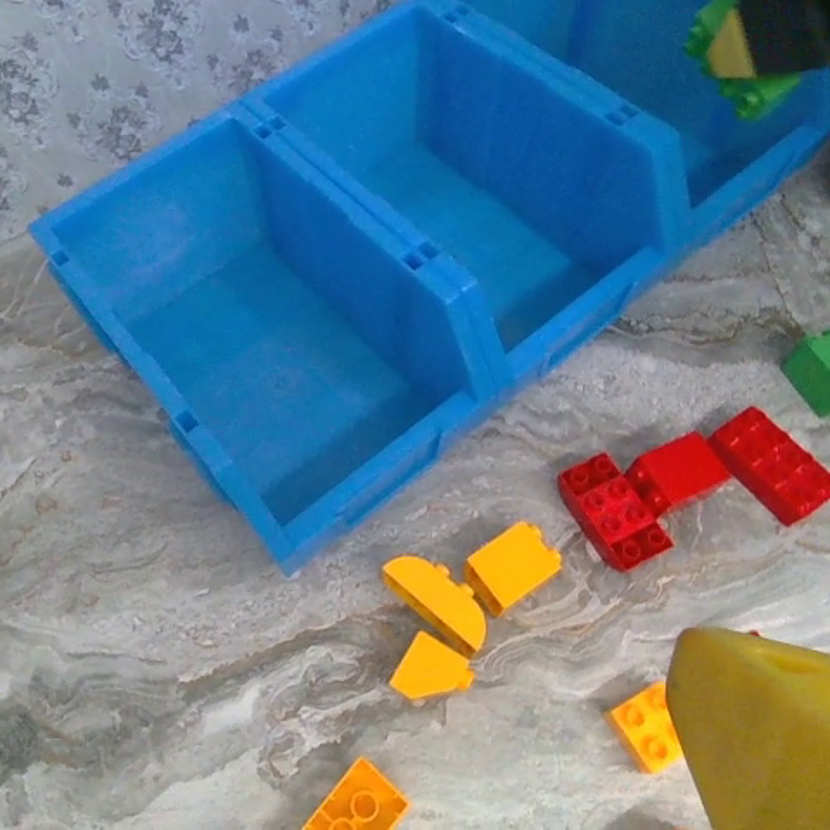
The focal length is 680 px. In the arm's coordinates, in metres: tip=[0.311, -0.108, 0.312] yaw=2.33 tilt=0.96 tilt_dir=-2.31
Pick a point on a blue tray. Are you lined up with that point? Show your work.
Blue tray: pixel (344, 267)
Spot straight below the gripper: (389, 763)
Offset right in the image ≈ -0.012 m
Offset up in the image ≈ 0.269 m
Image right, in the arm's axes = (cos(yaw), sin(yaw)) = (cos(2.33), sin(2.33)) = (-0.688, 0.725)
Image up, in the arm's axes = (-sin(yaw), cos(yaw)) = (-0.725, -0.688)
Move = offset right * image right + offset up * image up = -0.012 * (-0.688, 0.725) + 0.269 * (-0.725, -0.688) = (-0.187, -0.194) m
Target = tip + move = (0.311, -0.108) + (-0.187, -0.194) = (0.124, -0.302) m
Length of the move = sqrt((-0.187)^2 + (-0.194)^2) = 0.269 m
Lined up (within 0.02 m)? 0.269 >= 0.02, so no
